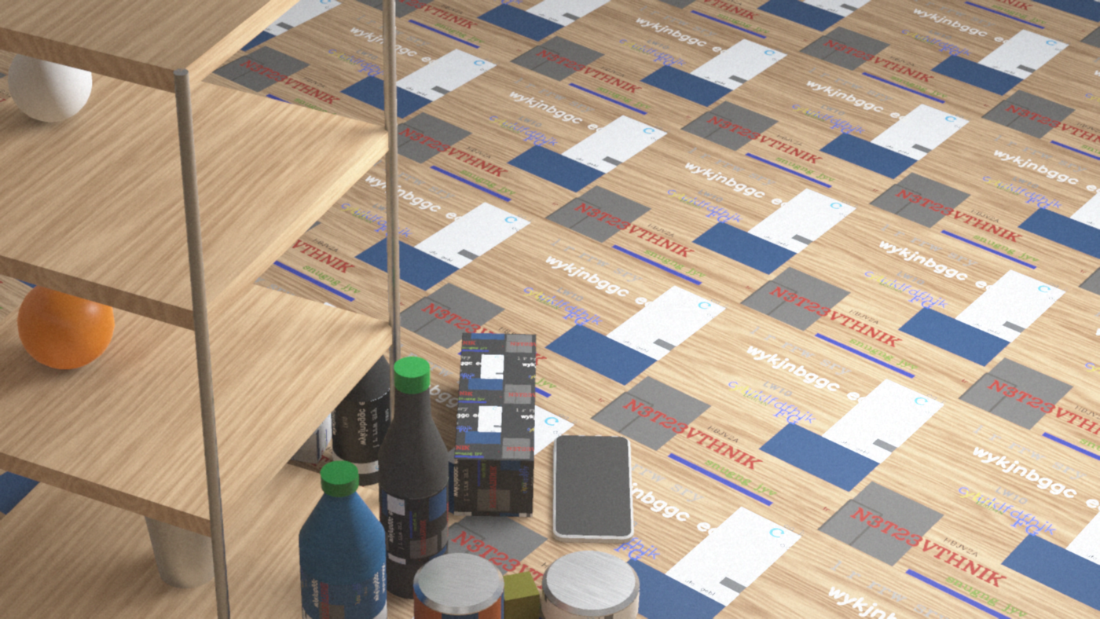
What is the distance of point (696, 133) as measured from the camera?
8.601ft

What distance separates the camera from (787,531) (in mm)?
2018

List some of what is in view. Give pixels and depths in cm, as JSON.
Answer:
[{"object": "box", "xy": [496, 426], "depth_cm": 202.7}, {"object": "cube", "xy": [521, 597], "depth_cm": 188.8}]

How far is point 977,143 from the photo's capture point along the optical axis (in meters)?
2.618

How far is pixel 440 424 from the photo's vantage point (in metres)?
2.137

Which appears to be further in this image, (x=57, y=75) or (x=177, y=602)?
(x=177, y=602)

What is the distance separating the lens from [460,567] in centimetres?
179.9

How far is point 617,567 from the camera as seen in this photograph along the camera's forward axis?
191.7 cm

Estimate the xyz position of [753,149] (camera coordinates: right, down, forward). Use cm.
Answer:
(24.1, -18.9, 259.3)

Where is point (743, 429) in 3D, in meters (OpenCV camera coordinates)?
(0.189, 0.117, 2.143)

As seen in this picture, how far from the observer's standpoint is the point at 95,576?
6.287 feet

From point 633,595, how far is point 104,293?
0.556 metres

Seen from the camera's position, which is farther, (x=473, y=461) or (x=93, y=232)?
(x=473, y=461)

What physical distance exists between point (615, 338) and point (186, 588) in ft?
1.863

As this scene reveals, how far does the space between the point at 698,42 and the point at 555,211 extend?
457 mm

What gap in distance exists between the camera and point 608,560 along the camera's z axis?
1.925 meters

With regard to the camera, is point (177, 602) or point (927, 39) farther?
point (927, 39)

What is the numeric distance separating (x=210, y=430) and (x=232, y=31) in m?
0.305
